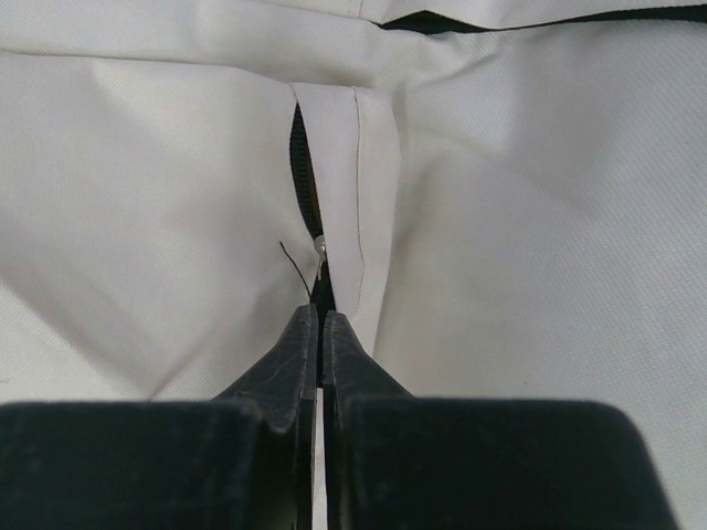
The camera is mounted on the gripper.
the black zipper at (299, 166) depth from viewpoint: 19cm
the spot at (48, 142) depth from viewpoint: 18cm
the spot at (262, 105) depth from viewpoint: 19cm
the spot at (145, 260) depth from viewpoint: 19cm
